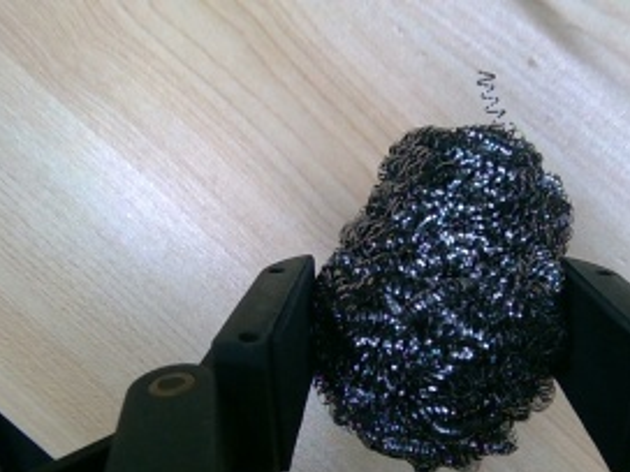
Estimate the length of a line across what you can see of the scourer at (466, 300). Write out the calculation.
Actual size ~ 4.1 cm
Opposite edges: (316, 291), (561, 307)
Size in the image = sqrt((561 - 316)**2 + (307 - 291)**2) = 246 px
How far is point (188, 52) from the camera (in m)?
0.154
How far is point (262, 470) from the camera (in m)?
0.074
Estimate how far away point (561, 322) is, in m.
0.083
